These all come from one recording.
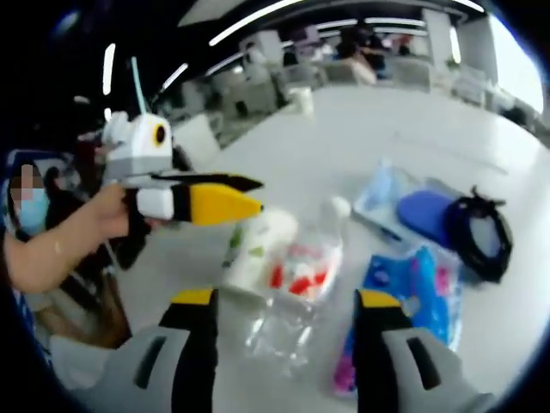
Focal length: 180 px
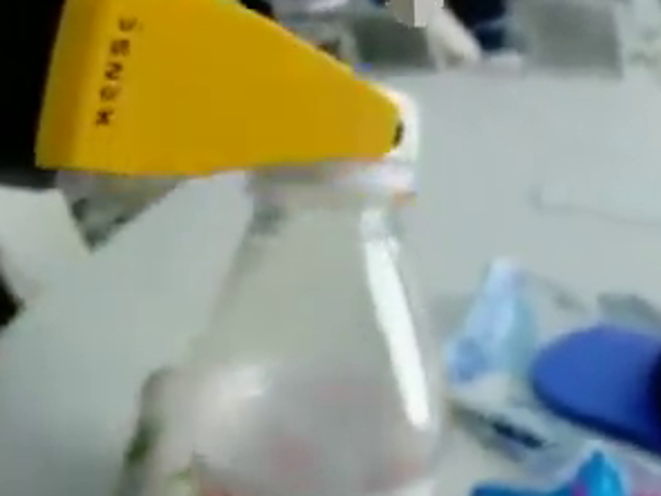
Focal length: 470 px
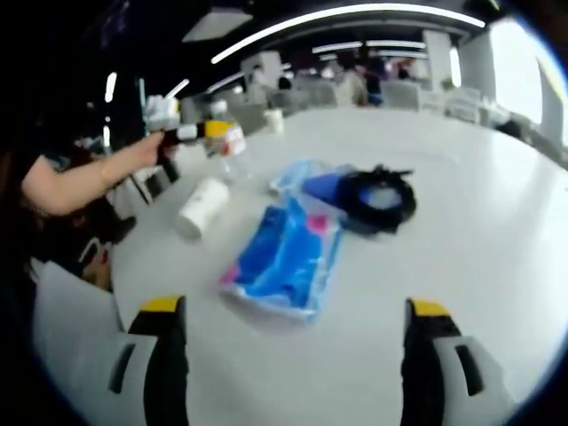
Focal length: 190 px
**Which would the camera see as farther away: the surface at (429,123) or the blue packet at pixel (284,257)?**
the surface at (429,123)

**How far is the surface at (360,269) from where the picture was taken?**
0.176m

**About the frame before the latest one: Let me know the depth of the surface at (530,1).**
1.761m

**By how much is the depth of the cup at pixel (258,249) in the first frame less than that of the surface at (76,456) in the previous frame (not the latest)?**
0.083m

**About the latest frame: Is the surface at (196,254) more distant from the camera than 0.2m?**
yes

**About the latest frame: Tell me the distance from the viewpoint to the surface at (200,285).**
0.201m

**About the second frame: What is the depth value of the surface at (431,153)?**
0.529m

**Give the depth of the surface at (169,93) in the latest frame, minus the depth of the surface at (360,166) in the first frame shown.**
3.099m

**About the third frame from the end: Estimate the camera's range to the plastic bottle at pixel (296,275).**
0.125m

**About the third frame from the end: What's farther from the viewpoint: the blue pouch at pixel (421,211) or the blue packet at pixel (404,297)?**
the blue pouch

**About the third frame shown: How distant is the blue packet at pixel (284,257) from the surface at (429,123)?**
0.728m

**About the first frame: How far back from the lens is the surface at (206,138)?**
1.658m

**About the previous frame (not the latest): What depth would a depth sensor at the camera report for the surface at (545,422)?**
0.193m

